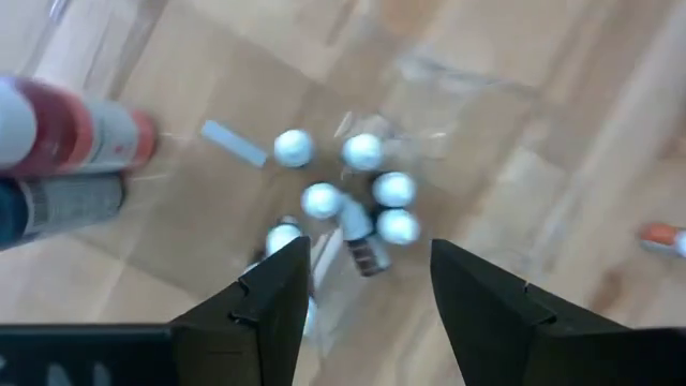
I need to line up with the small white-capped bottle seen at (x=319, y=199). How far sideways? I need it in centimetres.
2.3 cm left.
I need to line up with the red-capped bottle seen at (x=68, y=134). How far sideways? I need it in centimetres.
11.7 cm left.
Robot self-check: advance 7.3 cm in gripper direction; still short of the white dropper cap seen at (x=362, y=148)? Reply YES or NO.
YES.
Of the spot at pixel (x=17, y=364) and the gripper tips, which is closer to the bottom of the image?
The spot at pixel (x=17, y=364).
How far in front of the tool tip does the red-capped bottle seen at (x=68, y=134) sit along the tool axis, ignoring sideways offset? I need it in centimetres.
3.5 cm.
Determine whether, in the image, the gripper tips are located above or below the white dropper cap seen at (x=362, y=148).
Below.
